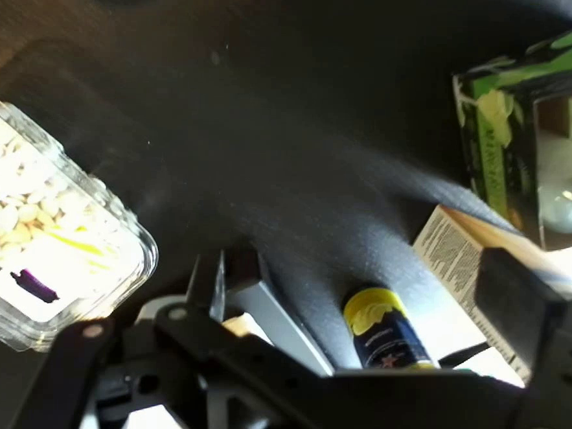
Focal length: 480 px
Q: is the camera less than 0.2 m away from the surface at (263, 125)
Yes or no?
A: No.
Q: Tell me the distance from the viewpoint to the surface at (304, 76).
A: About 0.370 m.
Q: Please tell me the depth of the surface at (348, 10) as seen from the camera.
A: About 0.354 m.
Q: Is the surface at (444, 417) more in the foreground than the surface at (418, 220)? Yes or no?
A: Yes.
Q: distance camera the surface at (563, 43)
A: About 0.357 m.
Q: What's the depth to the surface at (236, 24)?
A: About 0.349 m.
